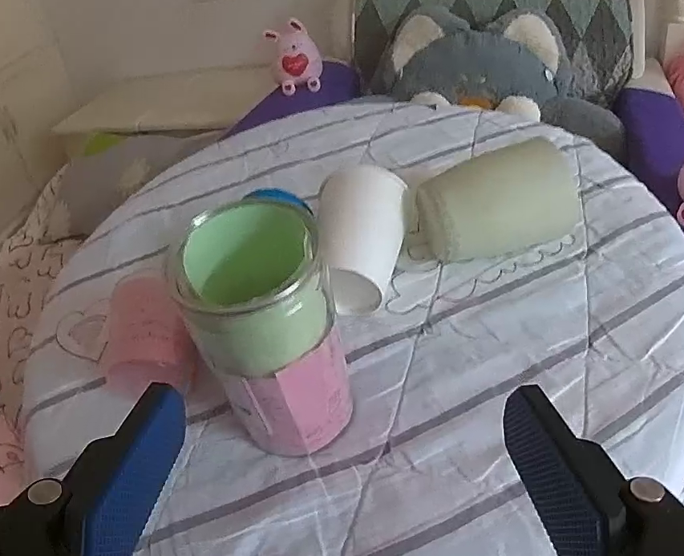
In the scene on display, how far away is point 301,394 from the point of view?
0.738ft

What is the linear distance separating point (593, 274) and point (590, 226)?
5.9 cm

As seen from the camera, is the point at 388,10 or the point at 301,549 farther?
the point at 388,10

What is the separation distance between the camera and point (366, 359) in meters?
0.308

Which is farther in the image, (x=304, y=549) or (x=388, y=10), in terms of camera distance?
(x=388, y=10)

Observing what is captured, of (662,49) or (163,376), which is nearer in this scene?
(163,376)

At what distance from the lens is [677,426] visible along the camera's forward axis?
0.759 ft

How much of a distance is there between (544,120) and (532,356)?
74.5cm

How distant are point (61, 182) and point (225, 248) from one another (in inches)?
54.03

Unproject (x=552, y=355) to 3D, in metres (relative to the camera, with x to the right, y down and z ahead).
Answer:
(0.130, 0.049, 0.284)

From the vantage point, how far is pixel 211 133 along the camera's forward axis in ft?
3.778

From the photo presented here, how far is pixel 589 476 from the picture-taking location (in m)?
0.078

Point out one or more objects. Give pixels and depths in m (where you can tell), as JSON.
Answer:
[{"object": "round bench", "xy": [432, 484], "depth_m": 0.237}, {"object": "glass cup", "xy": [264, 322]}, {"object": "white cup", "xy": [362, 237], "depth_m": 0.322}, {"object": "pale green mug", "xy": [500, 197], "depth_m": 0.323}]

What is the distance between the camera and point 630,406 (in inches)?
9.65

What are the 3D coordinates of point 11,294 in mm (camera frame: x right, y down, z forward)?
(-901, 51, 1137)

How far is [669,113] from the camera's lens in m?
0.759

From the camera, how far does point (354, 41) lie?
110.6cm

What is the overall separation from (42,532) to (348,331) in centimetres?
26.9
